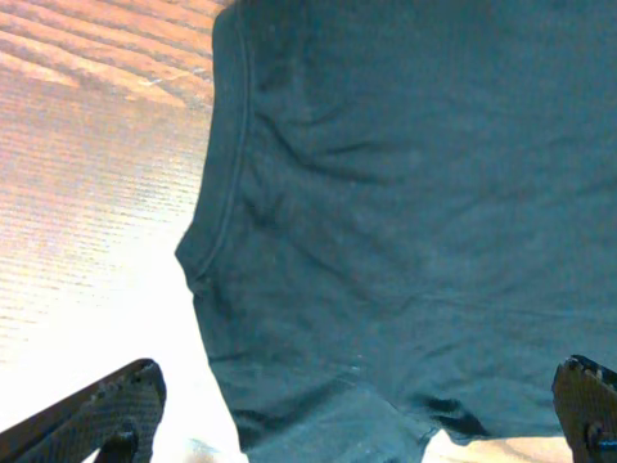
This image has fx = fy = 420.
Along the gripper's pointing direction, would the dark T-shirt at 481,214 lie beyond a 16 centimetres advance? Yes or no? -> yes
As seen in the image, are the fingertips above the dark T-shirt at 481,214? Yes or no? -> no
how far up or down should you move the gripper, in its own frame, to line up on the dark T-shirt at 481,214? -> 5.2 centimetres down
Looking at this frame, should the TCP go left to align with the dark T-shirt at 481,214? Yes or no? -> no
